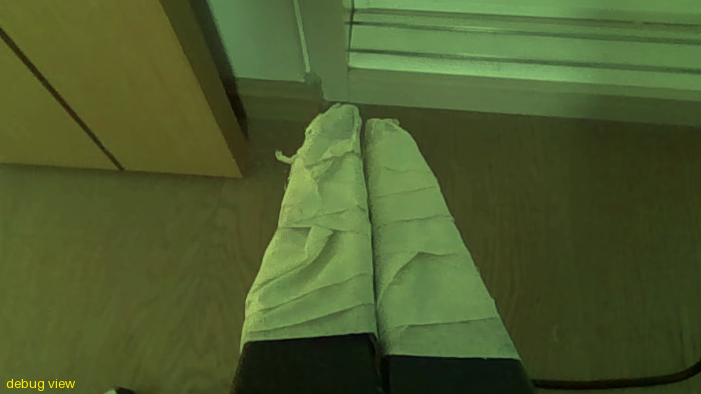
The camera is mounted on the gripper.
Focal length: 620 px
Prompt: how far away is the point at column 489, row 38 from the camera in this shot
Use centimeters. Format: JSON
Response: {"value_cm": 75.6}

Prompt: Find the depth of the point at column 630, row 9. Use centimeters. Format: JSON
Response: {"value_cm": 76.7}

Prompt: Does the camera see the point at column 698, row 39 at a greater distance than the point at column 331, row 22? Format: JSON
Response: {"value": true}

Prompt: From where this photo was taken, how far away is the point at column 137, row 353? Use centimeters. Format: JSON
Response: {"value_cm": 68.3}

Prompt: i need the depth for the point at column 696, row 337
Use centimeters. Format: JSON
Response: {"value_cm": 69.5}

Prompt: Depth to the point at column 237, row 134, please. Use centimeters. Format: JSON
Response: {"value_cm": 69.9}

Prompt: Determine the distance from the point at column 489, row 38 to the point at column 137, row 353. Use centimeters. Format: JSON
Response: {"value_cm": 55.1}

